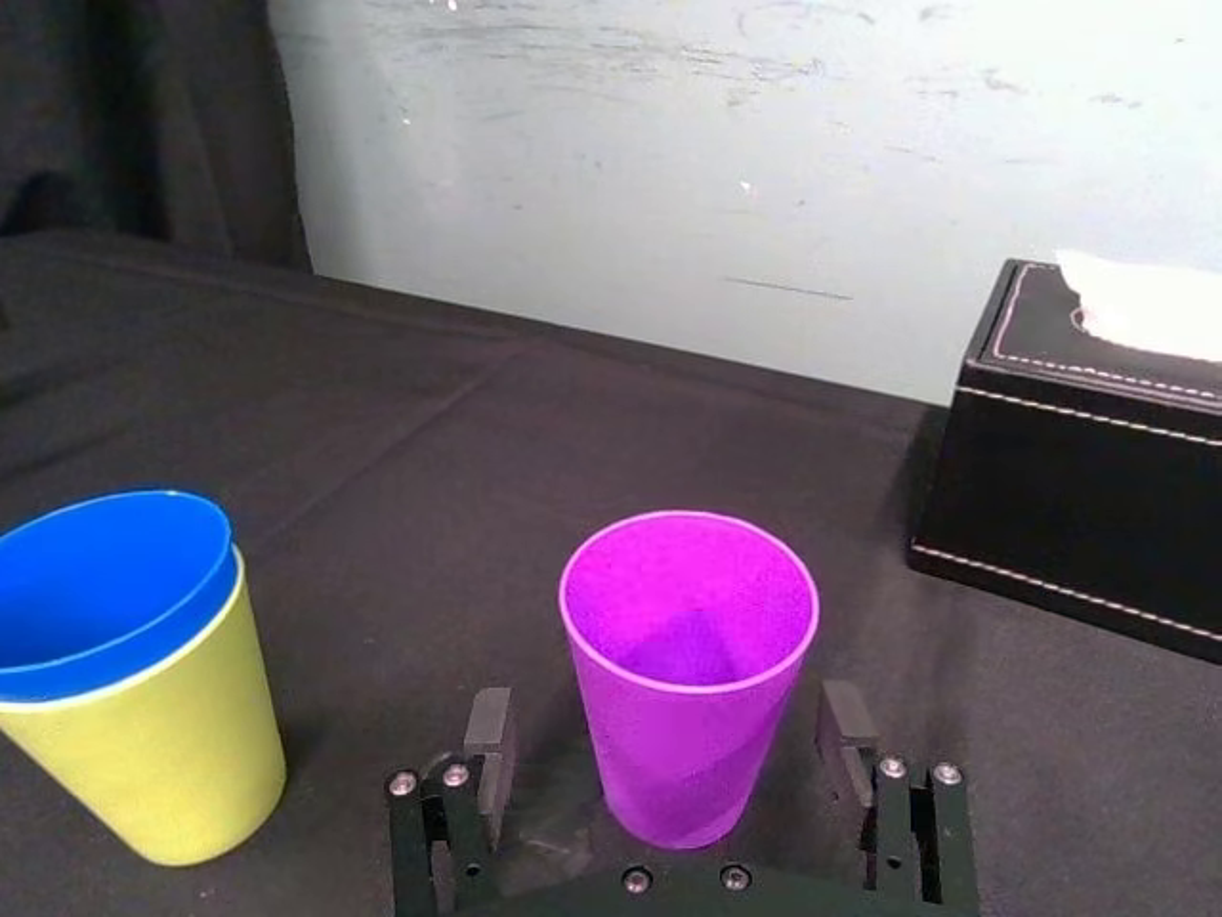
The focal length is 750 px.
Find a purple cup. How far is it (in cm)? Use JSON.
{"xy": [690, 610], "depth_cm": 22.6}
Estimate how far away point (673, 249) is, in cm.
74.4
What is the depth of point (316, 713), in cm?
25.6
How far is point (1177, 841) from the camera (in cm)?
21.5
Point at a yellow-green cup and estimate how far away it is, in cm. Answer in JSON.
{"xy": [134, 682], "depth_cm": 16.4}
